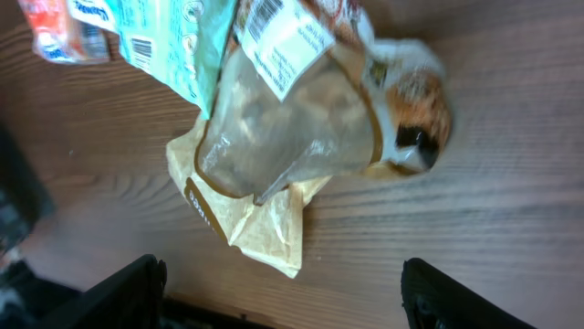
horizontal and vertical fingertip correction for the teal packet: 6.9 centimetres to the left; 6.9 centimetres up.
the teal packet depth along approach from fingertips: 11.7 centimetres.
forward distance from the fingertips along the tool axis to the white barcode label at (142, 44): 13.4 centimetres.
required vertical gripper shift to the white barcode label at (142, 44), wrist frame: 6.2 centimetres up.
required lateral move for the white barcode label at (142, 44): Left.
